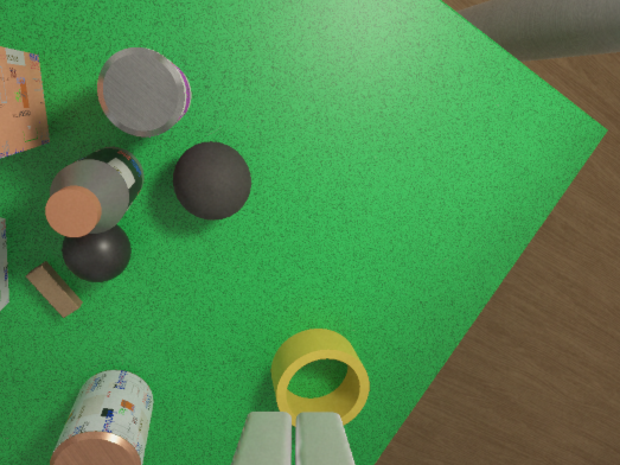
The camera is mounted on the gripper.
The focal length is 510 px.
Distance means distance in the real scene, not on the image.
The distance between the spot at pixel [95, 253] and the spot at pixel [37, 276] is 0.080 m.
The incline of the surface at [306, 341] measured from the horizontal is 90 deg.
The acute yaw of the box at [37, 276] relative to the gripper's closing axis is 58 deg.
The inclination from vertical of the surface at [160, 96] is 90 deg.
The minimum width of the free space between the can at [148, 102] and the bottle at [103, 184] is 0.031 m.
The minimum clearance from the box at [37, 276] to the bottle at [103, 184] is 0.078 m.
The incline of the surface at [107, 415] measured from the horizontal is 90 deg.
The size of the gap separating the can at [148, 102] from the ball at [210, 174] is 0.023 m.
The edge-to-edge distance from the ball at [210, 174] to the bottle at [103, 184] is 0.027 m.
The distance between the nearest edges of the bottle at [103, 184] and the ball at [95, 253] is 0.009 m.
